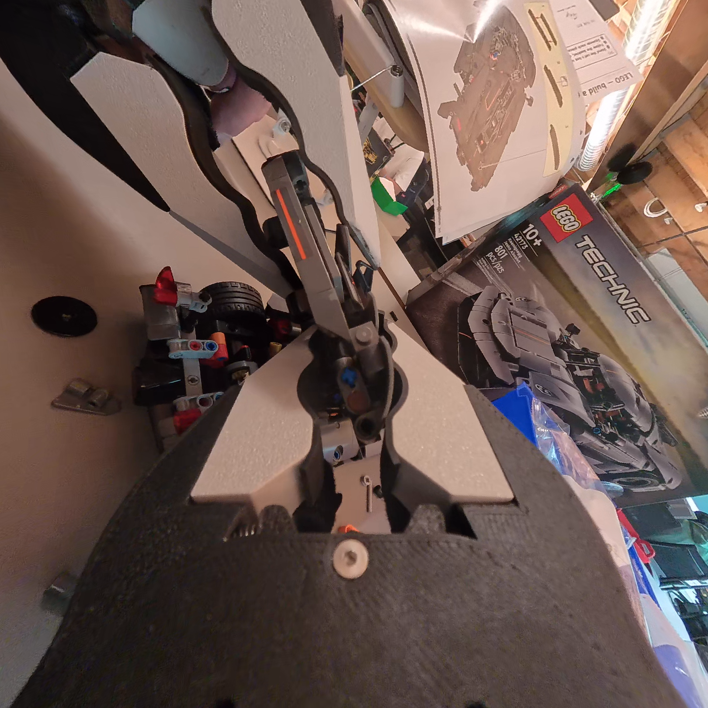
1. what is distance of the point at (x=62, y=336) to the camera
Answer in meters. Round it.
0.15 m.
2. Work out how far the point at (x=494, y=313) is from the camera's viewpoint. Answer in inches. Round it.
17 in.
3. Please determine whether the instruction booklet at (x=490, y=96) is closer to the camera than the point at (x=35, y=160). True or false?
False.
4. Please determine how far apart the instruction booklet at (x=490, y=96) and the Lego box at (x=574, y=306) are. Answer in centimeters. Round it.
25 cm.
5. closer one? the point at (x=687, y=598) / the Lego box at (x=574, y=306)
The Lego box at (x=574, y=306).
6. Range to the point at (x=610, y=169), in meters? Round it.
4.30 m.
